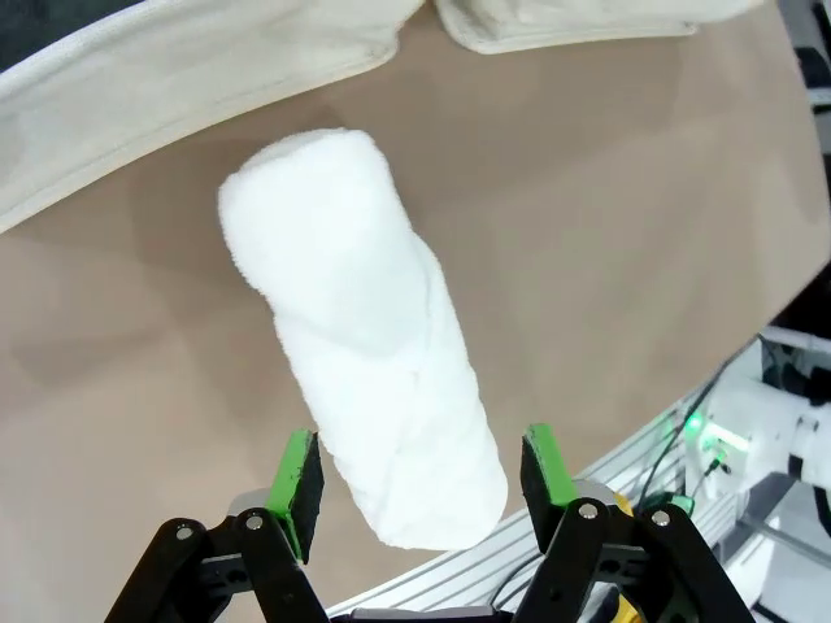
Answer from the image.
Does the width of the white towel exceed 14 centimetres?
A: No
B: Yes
A: No
